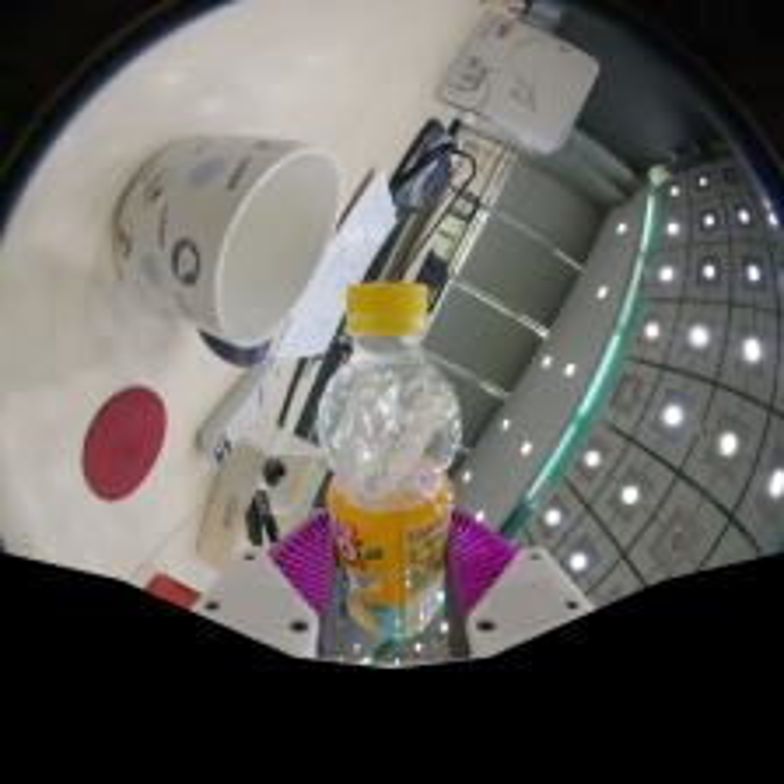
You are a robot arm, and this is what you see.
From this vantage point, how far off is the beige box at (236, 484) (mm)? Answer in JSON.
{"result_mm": 334}

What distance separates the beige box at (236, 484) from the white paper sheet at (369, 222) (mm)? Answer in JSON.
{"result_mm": 414}

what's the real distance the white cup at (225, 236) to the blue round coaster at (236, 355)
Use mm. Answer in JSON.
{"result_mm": 113}

